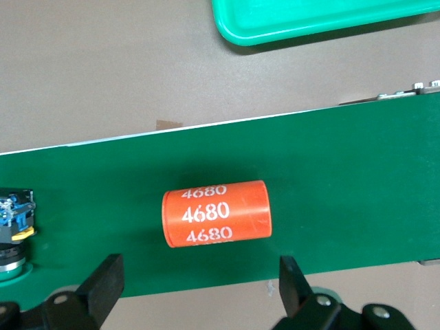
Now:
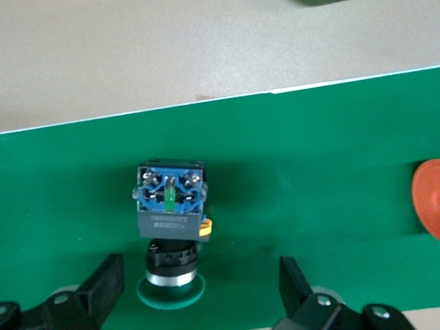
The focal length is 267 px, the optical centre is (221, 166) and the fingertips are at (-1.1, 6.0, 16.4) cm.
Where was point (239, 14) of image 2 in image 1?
[188, 60]
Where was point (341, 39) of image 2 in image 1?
[265, 80]
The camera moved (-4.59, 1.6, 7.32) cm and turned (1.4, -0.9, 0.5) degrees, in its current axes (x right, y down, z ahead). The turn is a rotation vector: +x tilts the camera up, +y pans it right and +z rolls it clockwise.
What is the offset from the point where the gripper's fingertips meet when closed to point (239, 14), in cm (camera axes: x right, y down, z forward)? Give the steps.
Match in image 1: (188, 60)
Lens distortion: small
Corrected for the turn = (188, 60) rotated by (-1.4, 0.9, -0.5) degrees = (192, 68)
Disparity in y = 68 - 14 = 54 px
Pixels from centre = 68 - 166 = -98 px
Depth = (focal length * move down - pixels from centre * move ahead) / disparity = (267 * 1.6 - (-98) * 7.32) / 54 = (427.2 - (-717.36)) / 54 = 1144.56 / 54 = 21.2 cm
Right of the camera = (x - centre x) * depth / focal length = (239 - 221) * 21.2 / 267 = 1.4 cm
Down from the camera = (y - centre y) * depth / focal length = (14 - 166) * 21.2 / 267 = -12.1 cm
From the fingertips = (right, down, depth) - fingertips = (1.4, -12.1, 21.2) - (-1.1, 6.0, 16.4) = (2.5, -18.1, 4.8) cm
Would the fingertips close on that exact spot? no
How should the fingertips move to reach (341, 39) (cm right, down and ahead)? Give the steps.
Match in image 1: (265, 80)
Lens distortion: small
Corrected for the turn = (265, 80) rotated by (-1.4, 0.9, -0.5) degrees = (268, 87)
Disparity in x = 268 - 341 = -73 px
Pixels from centre = 268 - 221 = 47 px
Depth = (focal length * move right - pixels from centre * move ahead) / disparity = (267 * (-4.59) - 47 * 7.32) / (-73) = (-1225.53 - 344.04) / (-73) = -1569.57 / (-73) = 21.5 cm
Right of the camera ~ 9.8 cm
Down from the camera ~ -10.3 cm
From the fingertips = (right, down, depth) - fingertips = (9.8, -10.3, 21.5) - (-1.1, 6.0, 16.4) = (10.9, -16.3, 5.1) cm
Would the fingertips close on that exact spot? no
